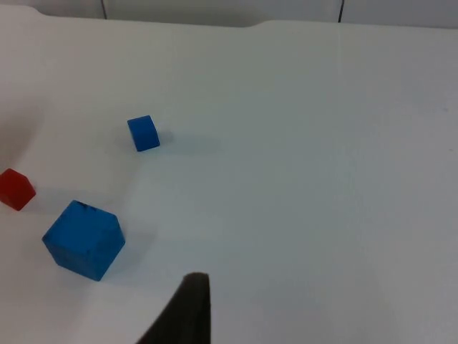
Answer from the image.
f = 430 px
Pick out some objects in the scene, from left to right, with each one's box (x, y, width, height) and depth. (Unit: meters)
small blue cube: [42, 201, 83, 80]; 0.397 m
small blue cube: [127, 115, 33, 36]; 0.517 m

